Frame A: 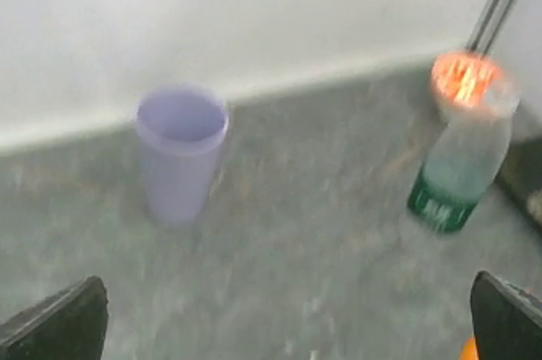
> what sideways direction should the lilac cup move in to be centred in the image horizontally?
right
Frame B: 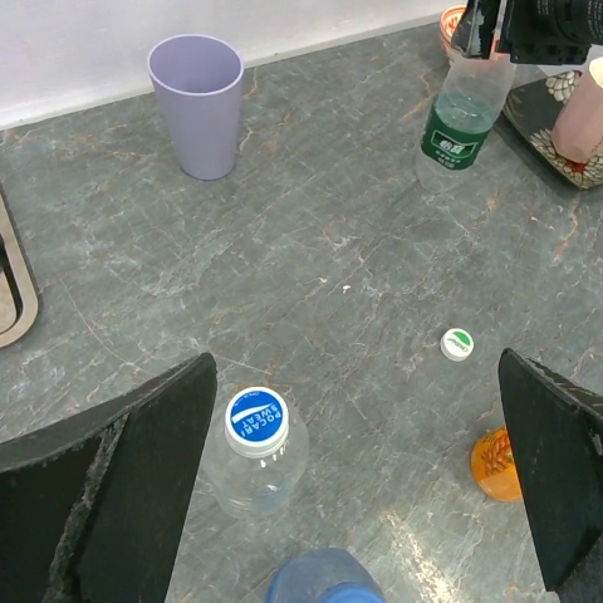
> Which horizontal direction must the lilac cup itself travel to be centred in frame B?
right
